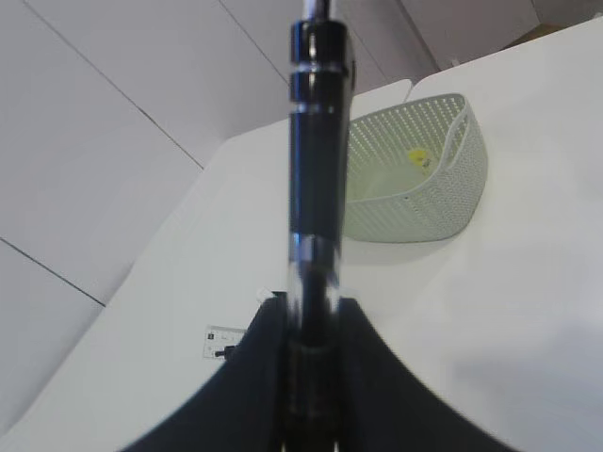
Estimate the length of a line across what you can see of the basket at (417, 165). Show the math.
True span ≈ 16.9 cm
Edge pixels: (415, 101), (415, 241)
Apparent span = 241 - 101 = 140 px
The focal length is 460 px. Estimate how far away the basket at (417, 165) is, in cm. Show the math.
Depth = focal length * true span / apparent span = 460 * 16.9 / 140 = 55.5 cm
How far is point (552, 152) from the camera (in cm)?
49.0
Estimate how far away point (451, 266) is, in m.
0.47
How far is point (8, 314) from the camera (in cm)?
87.2
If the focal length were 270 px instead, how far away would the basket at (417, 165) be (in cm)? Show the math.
Depth = focal length * true span / apparent span = 270 * 16.9 / 140 = 32.6 cm
